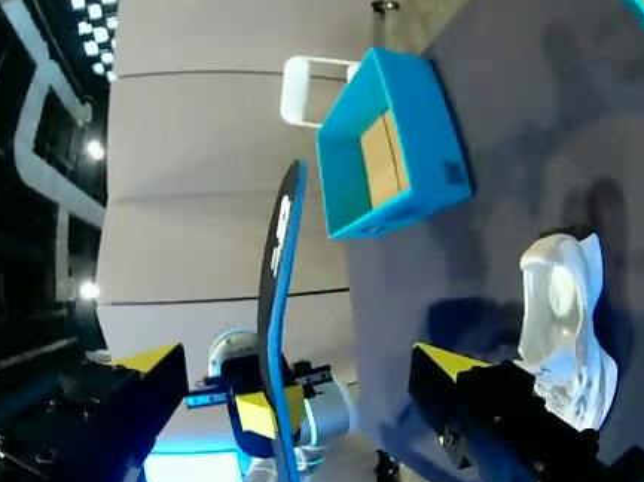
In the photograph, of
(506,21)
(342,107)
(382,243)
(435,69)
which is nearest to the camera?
(506,21)

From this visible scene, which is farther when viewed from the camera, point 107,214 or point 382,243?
point 107,214

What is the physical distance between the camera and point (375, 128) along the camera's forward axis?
0.788m

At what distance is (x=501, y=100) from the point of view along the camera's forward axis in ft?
1.337

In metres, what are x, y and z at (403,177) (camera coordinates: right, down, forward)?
(0.190, -0.145, 0.697)

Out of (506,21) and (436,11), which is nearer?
(506,21)

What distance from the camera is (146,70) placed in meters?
1.535

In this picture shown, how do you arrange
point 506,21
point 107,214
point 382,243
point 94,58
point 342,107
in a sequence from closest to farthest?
point 506,21 → point 342,107 → point 382,243 → point 107,214 → point 94,58

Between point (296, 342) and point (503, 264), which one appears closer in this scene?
point (503, 264)

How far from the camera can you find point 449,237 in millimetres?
570

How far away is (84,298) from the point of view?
15.312 ft

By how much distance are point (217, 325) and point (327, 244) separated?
2.639ft

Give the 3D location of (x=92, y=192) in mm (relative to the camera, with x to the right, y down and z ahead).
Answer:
(-4317, -907, 4732)

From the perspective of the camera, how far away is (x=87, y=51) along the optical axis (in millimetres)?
3165

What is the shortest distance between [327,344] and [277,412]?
5.766 ft

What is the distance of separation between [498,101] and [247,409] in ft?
1.744

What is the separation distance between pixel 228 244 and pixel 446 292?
1412 millimetres

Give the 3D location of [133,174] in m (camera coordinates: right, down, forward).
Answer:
(-1.160, -0.408, 1.651)

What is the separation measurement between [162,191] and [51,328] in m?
4.817

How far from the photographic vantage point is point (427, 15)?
57.89 inches

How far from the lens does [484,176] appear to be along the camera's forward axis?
47.3 centimetres

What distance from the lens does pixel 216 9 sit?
1532 mm

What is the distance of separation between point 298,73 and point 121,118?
1138mm
